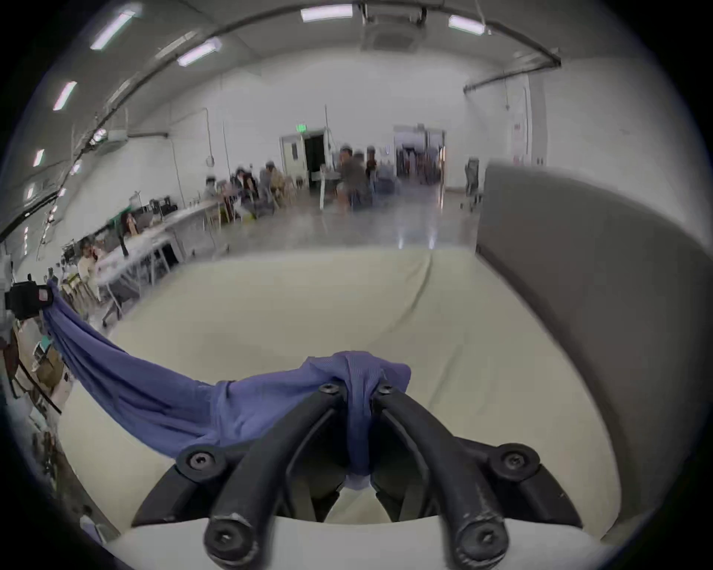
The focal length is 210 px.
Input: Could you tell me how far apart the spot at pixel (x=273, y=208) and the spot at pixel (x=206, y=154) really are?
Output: 431cm
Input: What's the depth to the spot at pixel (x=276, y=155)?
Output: 550cm
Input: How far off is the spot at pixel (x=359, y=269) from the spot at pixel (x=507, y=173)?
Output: 80cm
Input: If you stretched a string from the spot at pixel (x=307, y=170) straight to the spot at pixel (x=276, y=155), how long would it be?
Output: 114cm
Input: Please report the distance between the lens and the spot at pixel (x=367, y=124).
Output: 511cm
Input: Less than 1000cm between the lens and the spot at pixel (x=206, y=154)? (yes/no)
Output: Yes
